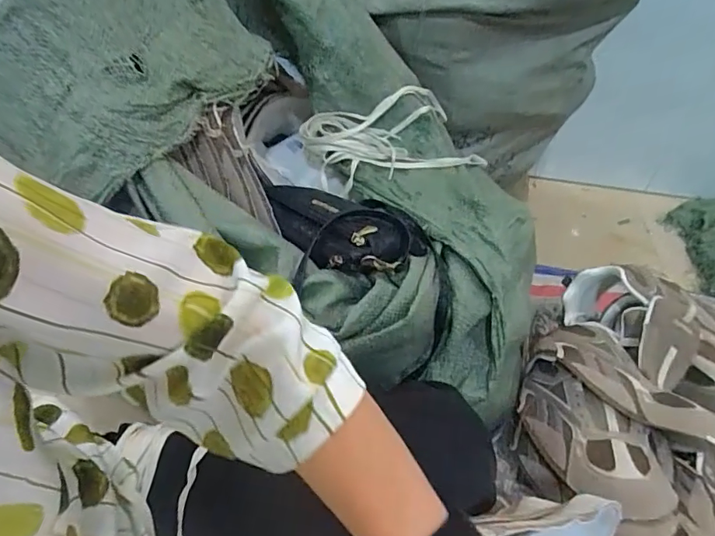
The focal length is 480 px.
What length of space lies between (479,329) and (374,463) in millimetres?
304

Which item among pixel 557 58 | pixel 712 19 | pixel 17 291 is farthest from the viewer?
pixel 712 19

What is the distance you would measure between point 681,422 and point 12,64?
2.559 feet

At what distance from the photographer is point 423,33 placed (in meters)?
0.69

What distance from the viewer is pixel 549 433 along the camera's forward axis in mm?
586

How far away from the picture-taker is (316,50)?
623mm

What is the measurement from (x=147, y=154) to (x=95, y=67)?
101 mm

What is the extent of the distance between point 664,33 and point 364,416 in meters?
1.23

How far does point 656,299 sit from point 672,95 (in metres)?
0.86

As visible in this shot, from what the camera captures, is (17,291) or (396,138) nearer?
(17,291)

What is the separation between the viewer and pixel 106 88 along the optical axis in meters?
0.48

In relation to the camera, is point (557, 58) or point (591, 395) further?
point (557, 58)

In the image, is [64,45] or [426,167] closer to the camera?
[64,45]

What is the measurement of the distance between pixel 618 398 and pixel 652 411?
0.116 ft

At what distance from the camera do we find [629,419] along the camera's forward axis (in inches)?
21.68

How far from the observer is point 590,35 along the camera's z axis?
71.4 centimetres

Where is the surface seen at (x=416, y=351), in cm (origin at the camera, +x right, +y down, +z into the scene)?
(6.4, 9.1, 52.3)

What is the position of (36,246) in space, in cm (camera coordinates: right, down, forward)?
(-12.5, -0.8, 18.8)

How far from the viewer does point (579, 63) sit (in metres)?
0.74

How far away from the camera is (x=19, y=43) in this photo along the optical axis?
468 millimetres

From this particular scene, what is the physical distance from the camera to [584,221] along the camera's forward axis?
4.003 ft

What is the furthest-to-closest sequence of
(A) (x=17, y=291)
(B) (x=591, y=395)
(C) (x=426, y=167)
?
(C) (x=426, y=167) > (B) (x=591, y=395) > (A) (x=17, y=291)

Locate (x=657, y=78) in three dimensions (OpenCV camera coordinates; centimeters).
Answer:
(73.0, -46.0, 118.0)
